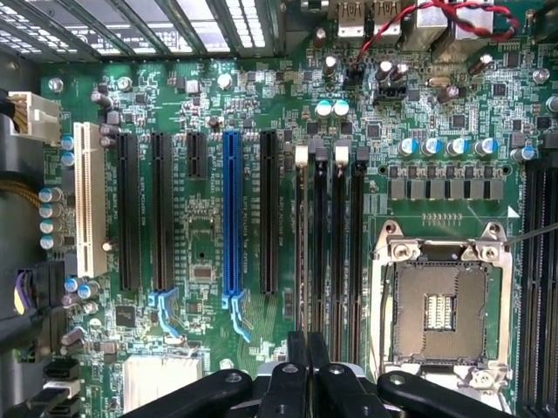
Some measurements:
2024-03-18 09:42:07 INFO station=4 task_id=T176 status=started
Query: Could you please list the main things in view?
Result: A green motherboard, expansion slots, memory slots, a processor socket, capacitors, cables and a black gripper are in view.
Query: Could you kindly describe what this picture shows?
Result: A black gripper is held over a green computer motherboard with several slots and a square socket, seen from above inside a case.
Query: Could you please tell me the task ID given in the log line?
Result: The task ID is T176.
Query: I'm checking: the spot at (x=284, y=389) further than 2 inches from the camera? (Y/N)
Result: Y.
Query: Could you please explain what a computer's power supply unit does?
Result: It converts mains electricity into the lower DC voltages that the computer's parts need.
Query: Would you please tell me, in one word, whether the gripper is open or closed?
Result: Closed
